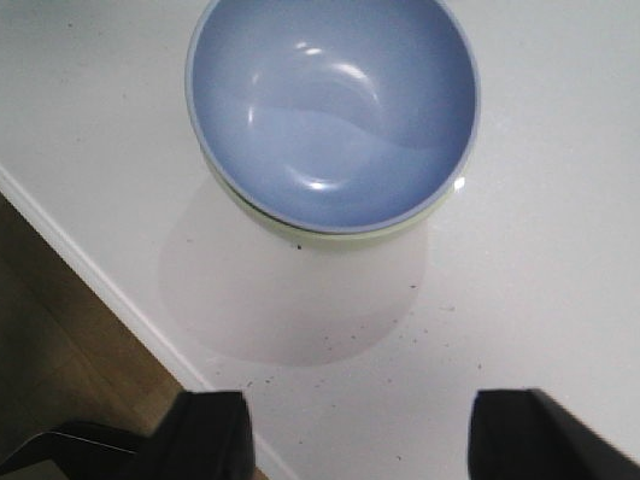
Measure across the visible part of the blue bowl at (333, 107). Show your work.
Real span ≈ 13.2 cm
Edges: (191, 116), (477, 116)
Span in the image = 477 - 191 = 286 px
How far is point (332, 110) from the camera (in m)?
0.328
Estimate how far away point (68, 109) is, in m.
0.348
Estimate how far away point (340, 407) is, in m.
0.293
